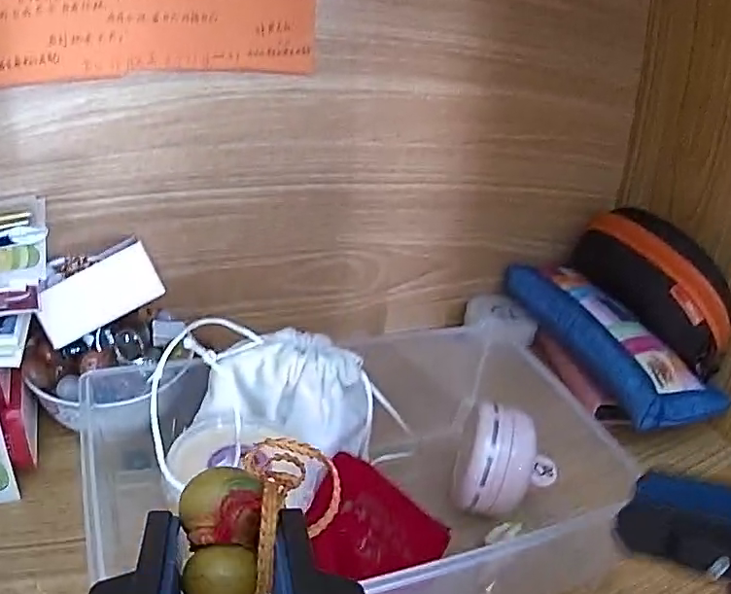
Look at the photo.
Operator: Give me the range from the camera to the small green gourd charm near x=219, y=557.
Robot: The camera's distance to the small green gourd charm near x=219, y=557 comes out to 109 mm.
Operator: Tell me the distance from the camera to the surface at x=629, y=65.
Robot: Measured from the camera, the surface at x=629, y=65 is 483 mm away.
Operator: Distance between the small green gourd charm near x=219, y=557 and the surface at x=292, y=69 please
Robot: Measured point to point, the small green gourd charm near x=219, y=557 and the surface at x=292, y=69 are 331 mm apart.
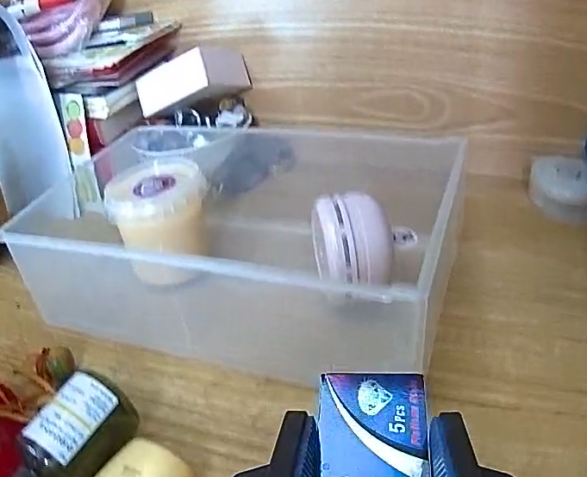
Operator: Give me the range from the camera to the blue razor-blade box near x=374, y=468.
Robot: The camera's distance to the blue razor-blade box near x=374, y=468 comes out to 104 mm.
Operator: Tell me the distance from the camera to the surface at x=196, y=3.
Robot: Measured from the camera, the surface at x=196, y=3 is 456 mm away.
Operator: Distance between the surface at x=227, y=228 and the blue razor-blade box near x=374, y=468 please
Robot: Measured point to point, the surface at x=227, y=228 and the blue razor-blade box near x=374, y=468 are 315 mm apart.
